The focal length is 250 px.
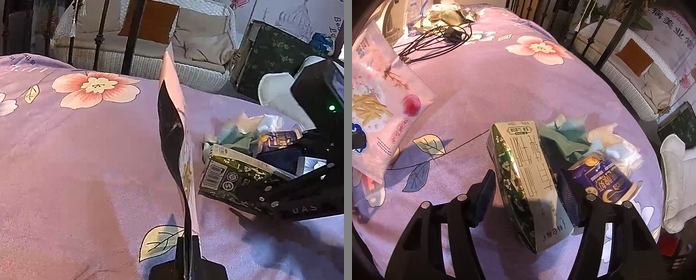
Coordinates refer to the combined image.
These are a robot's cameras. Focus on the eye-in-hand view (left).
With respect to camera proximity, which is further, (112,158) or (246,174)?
(112,158)

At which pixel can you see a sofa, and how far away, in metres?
(179,28), 1.685 metres

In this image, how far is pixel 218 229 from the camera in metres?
0.23

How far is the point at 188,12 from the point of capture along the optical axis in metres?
1.64

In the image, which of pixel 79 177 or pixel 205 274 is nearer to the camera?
pixel 205 274

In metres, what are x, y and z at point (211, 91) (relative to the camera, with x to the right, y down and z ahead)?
(0.222, -0.284, 1.393)

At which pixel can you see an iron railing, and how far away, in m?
[47,35], 0.806 m

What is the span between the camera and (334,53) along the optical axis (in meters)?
2.18

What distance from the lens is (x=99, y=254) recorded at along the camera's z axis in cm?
17.7

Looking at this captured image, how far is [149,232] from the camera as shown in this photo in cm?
20.9

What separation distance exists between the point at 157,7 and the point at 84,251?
5.892 feet

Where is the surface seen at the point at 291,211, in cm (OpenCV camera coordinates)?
(9.4, 5.4, 17.1)

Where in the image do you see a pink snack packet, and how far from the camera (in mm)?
[174,127], 98 mm

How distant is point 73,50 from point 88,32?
0.37 m

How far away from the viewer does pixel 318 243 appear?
23.8 cm

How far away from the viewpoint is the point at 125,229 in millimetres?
205

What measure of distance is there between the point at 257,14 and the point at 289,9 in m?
0.36

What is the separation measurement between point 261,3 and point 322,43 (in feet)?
2.45

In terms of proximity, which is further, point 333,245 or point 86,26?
point 86,26

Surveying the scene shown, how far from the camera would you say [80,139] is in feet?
0.98

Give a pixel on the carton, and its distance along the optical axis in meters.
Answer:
(234, 175), 0.252 meters
